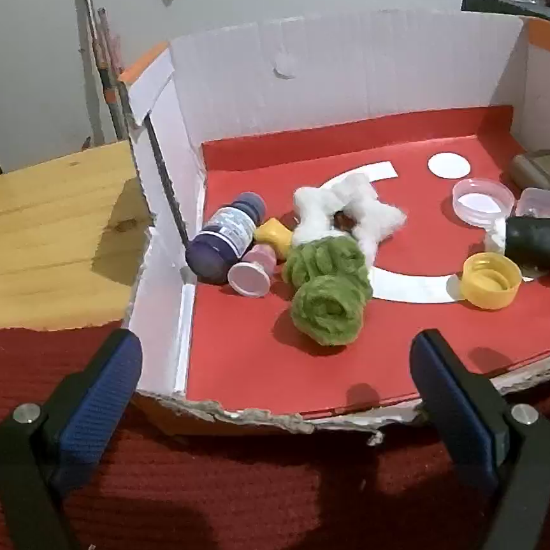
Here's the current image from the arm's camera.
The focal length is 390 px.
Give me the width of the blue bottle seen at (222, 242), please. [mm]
25 millimeters.
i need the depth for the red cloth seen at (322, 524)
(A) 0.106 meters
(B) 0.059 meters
A
